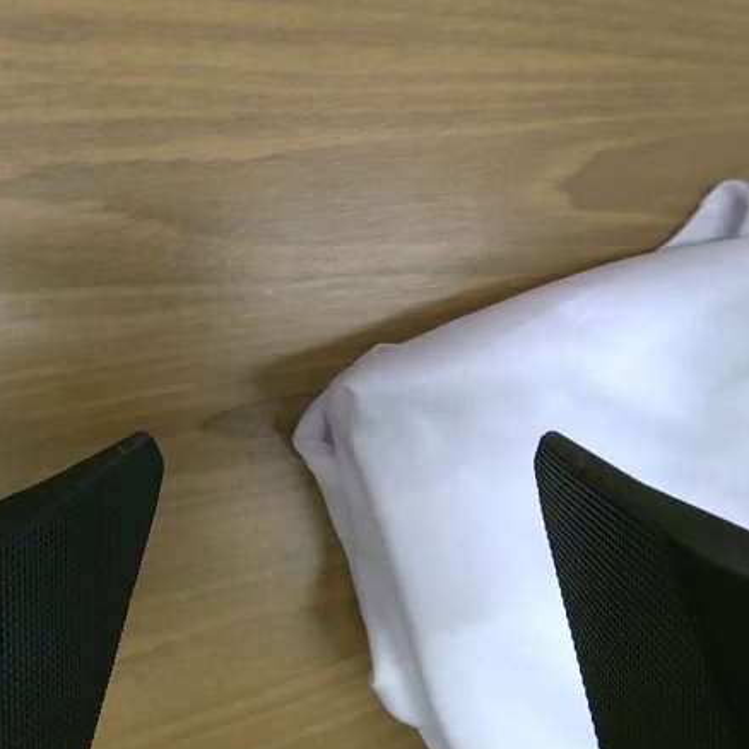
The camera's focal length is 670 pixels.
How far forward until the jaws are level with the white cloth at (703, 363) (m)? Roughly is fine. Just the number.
0.07
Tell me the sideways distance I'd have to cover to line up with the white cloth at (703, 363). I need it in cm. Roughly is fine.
right by 12
